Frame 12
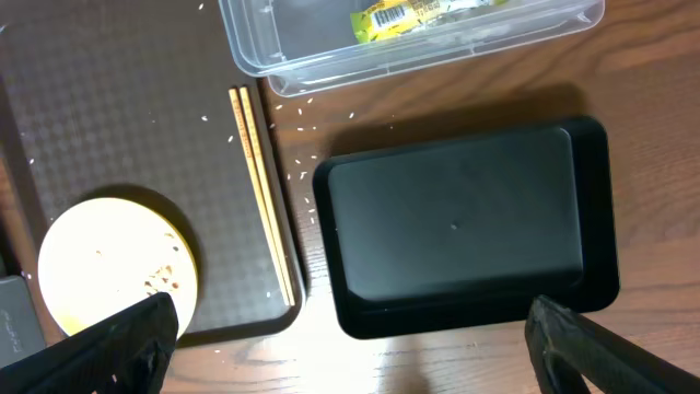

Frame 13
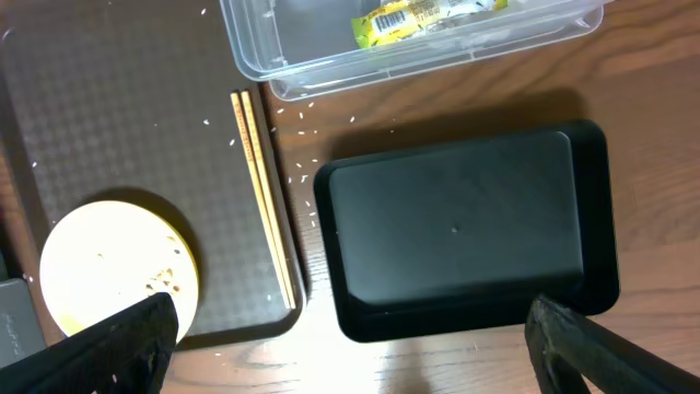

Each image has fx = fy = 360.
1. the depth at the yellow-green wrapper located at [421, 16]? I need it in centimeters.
Its depth is about 31.4 cm.
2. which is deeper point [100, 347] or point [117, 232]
point [117, 232]
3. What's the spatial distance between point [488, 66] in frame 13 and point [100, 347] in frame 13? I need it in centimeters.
37.5 cm or so.
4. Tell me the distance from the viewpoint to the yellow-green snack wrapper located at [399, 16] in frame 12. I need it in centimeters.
About 31.1 cm from the camera.
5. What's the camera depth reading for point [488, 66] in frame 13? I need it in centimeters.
Roughly 35.1 cm from the viewpoint.
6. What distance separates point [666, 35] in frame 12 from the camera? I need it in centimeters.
That's 33.2 cm.
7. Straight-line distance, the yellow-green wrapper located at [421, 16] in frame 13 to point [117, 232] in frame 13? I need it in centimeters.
roughly 38.9 cm
